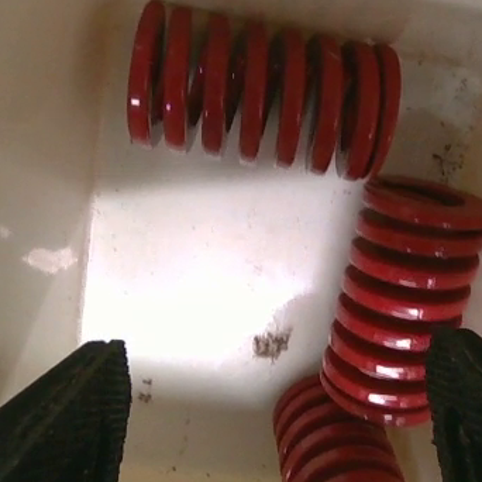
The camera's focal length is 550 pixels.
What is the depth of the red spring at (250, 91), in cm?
10.6
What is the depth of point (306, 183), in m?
0.138
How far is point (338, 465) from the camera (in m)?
0.124
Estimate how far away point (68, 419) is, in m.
0.070
